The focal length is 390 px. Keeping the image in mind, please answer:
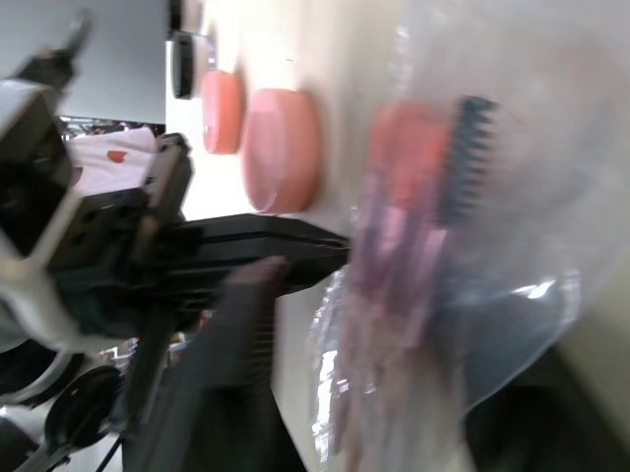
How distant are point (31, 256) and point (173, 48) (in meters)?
0.313

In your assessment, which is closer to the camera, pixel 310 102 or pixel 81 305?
pixel 81 305

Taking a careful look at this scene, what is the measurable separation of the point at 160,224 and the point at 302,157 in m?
0.064

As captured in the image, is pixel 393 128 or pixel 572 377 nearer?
pixel 572 377

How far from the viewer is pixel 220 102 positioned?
10.48 inches

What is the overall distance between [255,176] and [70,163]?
3.16 inches

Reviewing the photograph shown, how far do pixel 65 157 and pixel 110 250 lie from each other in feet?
0.113

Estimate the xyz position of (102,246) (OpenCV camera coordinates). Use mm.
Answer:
(-68, 4, 122)

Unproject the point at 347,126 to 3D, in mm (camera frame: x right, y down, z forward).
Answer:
(13, -41, 149)

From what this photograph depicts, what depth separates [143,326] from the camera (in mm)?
136

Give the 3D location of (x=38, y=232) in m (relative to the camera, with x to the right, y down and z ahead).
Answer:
(-0.084, 0.000, 0.117)

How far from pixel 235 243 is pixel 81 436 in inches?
9.81

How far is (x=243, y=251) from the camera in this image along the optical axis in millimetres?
130

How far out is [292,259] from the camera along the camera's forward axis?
124 mm

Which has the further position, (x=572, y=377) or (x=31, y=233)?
(x=31, y=233)

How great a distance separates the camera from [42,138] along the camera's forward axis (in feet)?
0.374

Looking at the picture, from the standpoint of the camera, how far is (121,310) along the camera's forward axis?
132 millimetres

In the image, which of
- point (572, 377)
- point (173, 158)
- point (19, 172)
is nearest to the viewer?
point (572, 377)

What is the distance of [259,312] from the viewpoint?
0.235 ft

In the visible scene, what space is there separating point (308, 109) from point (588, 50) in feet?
0.351

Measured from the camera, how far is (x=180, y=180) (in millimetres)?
158

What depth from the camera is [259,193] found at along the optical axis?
0.183 meters

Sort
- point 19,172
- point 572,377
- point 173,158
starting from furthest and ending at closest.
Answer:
point 173,158, point 19,172, point 572,377
